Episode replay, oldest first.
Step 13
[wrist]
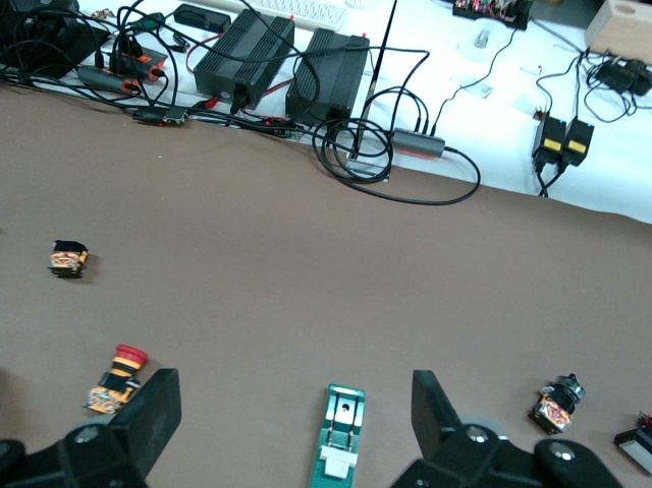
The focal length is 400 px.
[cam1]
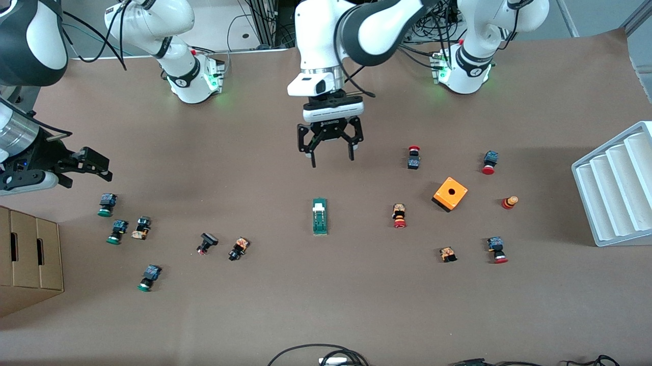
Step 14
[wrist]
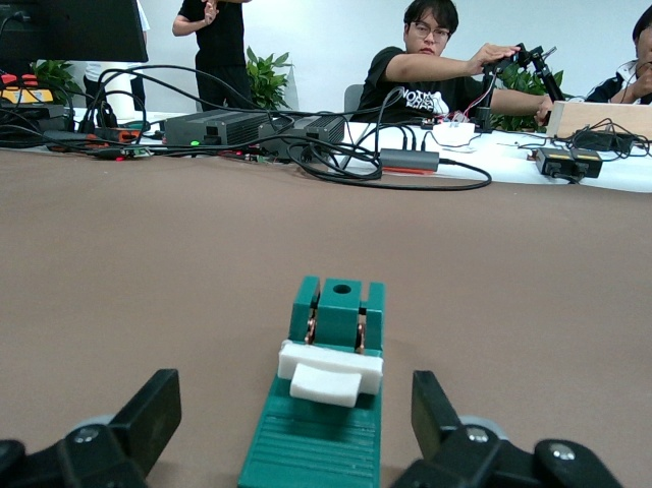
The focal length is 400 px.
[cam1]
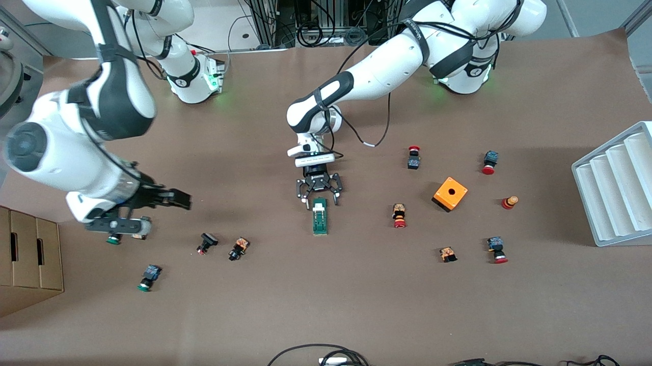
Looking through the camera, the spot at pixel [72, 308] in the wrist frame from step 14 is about 9.7 in away.
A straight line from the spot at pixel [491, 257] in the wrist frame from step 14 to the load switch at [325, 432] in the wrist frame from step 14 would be 9.9 in long.
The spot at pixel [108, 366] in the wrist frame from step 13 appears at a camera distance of 18.6 in.
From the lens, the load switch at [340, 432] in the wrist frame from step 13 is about 16.7 in away.
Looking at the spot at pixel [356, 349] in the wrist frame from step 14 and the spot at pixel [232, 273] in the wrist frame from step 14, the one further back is the spot at pixel [232, 273] in the wrist frame from step 14.
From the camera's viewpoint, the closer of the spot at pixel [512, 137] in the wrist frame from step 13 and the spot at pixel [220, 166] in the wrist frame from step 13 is the spot at pixel [220, 166] in the wrist frame from step 13.
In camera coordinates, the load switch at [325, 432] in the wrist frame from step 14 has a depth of 5.3 in.
